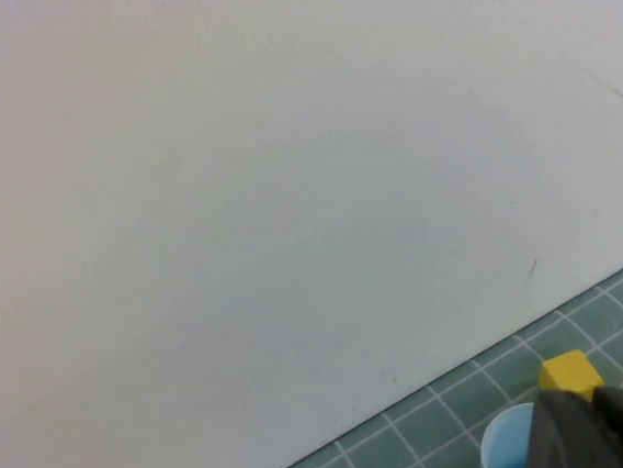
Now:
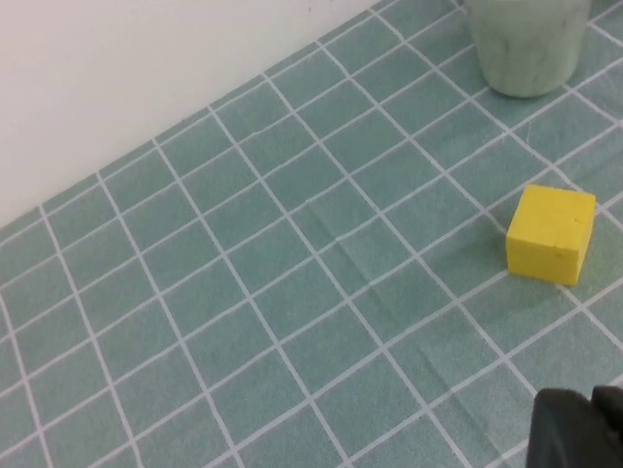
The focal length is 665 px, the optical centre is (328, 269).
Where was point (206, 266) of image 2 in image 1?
out of view
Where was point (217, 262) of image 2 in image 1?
out of view
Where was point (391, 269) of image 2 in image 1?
out of view
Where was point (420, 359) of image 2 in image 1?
out of view
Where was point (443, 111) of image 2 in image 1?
out of view
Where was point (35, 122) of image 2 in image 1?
out of view
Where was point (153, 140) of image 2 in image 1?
out of view
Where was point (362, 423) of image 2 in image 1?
out of view
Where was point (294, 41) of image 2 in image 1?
[325, 438]
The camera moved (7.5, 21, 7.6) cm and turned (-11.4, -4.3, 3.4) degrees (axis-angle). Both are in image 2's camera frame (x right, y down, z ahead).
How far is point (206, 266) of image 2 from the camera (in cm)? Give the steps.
Match in image 1: out of view, so can't triangulate
Estimated depth ≈ 44.1 cm
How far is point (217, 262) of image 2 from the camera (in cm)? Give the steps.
Match in image 1: out of view, so can't triangulate
Estimated depth ≈ 44.0 cm
